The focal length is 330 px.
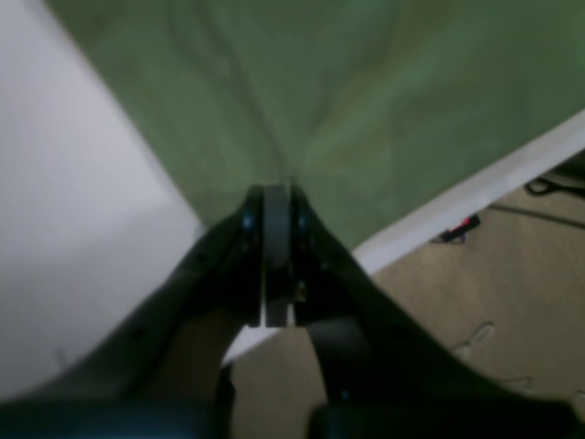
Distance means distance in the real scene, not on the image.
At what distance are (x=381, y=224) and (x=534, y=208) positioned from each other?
104.7 cm

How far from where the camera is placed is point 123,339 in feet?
0.190

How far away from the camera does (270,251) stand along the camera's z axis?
99 millimetres

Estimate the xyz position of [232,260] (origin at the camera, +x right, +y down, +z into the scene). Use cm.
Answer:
(-1.6, 1.1, 8.6)

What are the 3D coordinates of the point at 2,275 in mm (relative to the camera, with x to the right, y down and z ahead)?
(-128, 25, 137)

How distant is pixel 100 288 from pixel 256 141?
0.096 meters

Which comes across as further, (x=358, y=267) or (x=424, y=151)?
(x=424, y=151)

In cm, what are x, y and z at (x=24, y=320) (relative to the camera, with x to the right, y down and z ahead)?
(-12.4, 4.7, 14.4)

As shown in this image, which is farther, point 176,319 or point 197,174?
point 197,174

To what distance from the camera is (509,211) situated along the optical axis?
3.202 feet

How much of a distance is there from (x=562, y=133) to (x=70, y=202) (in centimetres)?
21.2

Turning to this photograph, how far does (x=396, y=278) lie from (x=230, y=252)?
3.324 feet

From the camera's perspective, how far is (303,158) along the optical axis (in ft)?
0.468

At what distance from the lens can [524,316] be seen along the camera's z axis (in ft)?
3.581

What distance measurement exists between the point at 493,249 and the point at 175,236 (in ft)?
3.554

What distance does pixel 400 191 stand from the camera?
15.0cm

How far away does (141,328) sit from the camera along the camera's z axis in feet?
0.200

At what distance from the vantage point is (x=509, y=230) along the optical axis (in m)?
0.993

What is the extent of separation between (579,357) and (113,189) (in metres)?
1.544

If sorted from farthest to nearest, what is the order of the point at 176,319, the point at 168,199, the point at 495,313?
the point at 495,313
the point at 168,199
the point at 176,319

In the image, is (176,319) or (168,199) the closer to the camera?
(176,319)

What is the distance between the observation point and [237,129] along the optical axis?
136 millimetres

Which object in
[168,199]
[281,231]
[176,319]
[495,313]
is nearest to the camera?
[176,319]
